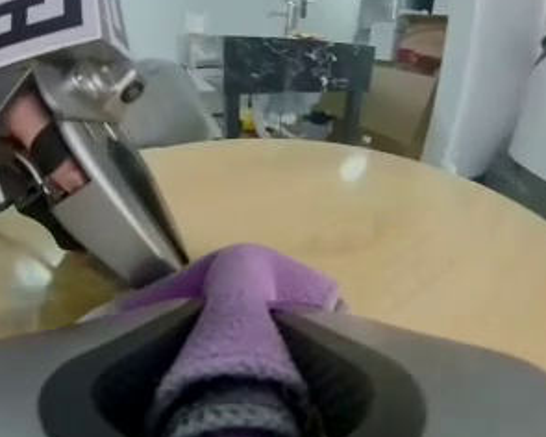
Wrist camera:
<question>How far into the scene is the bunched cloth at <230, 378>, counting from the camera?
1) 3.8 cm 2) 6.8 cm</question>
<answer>2</answer>
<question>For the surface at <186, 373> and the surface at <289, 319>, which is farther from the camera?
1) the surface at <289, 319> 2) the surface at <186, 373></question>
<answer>1</answer>
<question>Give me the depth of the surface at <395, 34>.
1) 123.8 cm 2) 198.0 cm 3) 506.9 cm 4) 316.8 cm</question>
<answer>1</answer>
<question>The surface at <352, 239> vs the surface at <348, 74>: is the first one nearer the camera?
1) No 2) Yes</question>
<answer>2</answer>
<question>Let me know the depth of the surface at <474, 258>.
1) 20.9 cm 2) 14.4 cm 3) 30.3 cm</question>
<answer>1</answer>
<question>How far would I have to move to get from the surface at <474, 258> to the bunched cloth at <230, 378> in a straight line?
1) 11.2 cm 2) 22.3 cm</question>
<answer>2</answer>
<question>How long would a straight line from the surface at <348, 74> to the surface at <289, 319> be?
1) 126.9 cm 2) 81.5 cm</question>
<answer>2</answer>
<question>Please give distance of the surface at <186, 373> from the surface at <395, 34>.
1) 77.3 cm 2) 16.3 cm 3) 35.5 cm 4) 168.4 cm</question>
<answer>4</answer>
